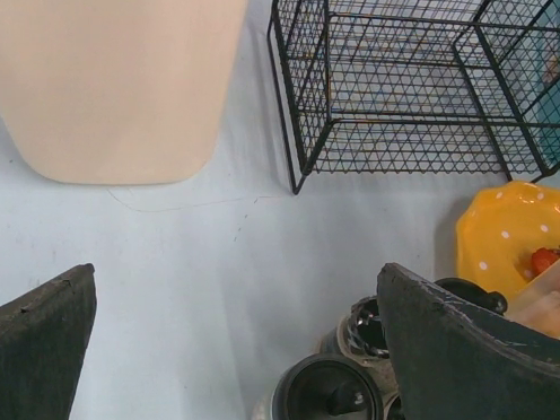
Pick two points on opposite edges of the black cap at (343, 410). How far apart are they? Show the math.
Actual size ≈ 6.4 cm
Endpoints: (273, 410), (383, 410)
Apparent size = 383 − 273 = 110 px
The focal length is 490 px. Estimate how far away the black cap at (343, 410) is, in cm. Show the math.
Distance = focal length × actual size / apparent size = 490 × 6.4 / 110 = 28.5 cm
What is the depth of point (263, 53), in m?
0.559
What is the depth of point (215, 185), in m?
0.466
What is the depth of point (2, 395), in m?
0.092
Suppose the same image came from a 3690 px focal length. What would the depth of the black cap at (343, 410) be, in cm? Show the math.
Distance = focal length × actual size / apparent size = 3690 × 6.4 / 110 = 214.7 cm
